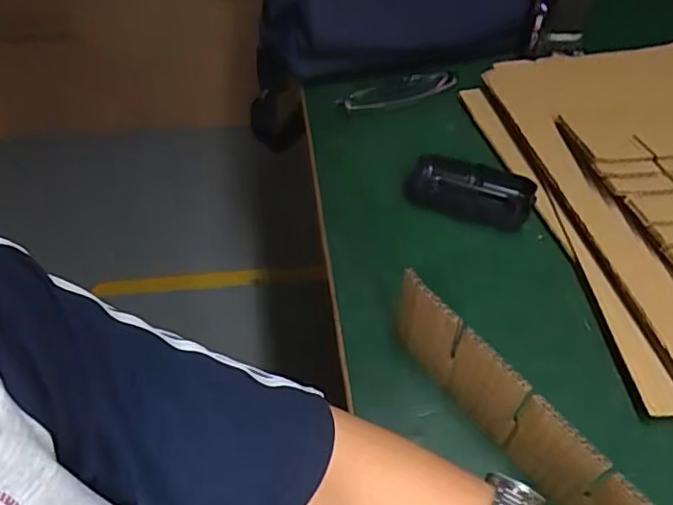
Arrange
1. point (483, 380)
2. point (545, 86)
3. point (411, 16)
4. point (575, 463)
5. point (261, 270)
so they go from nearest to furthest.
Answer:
point (575, 463) < point (483, 380) < point (545, 86) < point (411, 16) < point (261, 270)

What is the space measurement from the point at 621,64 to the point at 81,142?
1266 mm

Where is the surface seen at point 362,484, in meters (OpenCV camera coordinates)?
(0.014, 0.121, 0.312)

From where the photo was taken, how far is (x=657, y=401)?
0.42 meters

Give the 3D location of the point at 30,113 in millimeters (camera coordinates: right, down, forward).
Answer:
(-790, -359, 1542)

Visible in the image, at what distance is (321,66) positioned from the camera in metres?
0.64

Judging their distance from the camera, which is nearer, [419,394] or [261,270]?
[419,394]

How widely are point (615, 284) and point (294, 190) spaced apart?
0.59 metres

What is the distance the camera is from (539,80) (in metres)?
0.61

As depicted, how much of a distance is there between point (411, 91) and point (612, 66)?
206mm

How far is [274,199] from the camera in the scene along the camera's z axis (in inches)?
41.61

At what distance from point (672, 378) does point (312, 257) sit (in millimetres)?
778

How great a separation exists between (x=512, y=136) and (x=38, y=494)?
0.49 meters

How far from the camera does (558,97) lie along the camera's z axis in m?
0.60

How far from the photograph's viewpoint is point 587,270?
484 mm

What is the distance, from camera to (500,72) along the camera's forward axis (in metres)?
0.62

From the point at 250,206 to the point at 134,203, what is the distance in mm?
434

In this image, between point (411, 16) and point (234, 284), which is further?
point (234, 284)

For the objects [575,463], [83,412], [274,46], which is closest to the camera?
[83,412]

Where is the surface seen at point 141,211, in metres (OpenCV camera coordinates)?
(-0.475, -0.099, 1.450)

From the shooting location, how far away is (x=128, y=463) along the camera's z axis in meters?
0.26

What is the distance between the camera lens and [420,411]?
17.92 inches

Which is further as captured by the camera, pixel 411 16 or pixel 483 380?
pixel 411 16
